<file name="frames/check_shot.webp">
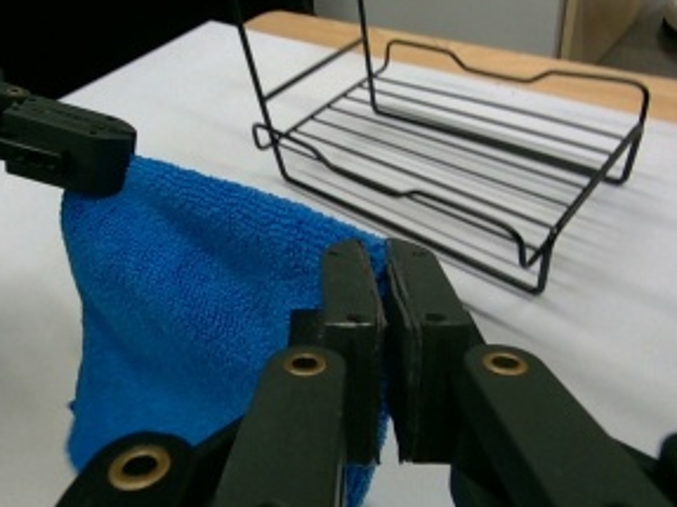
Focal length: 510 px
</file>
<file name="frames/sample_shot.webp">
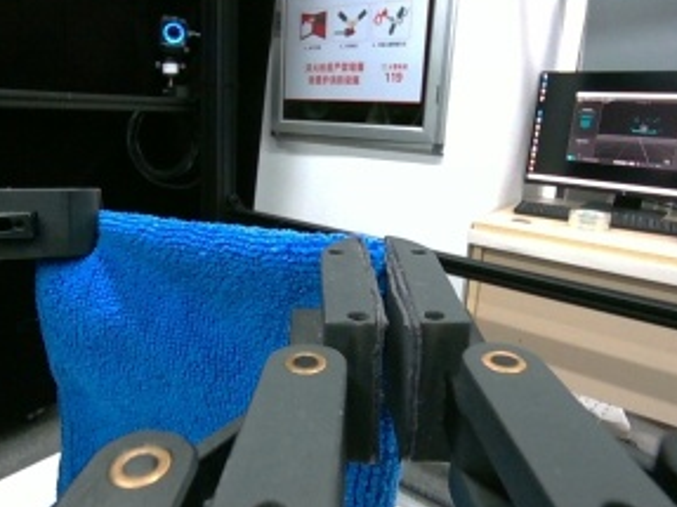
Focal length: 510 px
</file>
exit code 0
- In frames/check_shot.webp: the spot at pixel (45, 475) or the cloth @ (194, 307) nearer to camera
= cloth @ (194, 307)
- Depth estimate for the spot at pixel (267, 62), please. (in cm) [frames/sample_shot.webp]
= 146.4
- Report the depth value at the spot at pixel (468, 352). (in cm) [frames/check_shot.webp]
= 7.2
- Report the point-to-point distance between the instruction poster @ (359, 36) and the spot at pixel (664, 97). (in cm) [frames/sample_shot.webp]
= 89.1
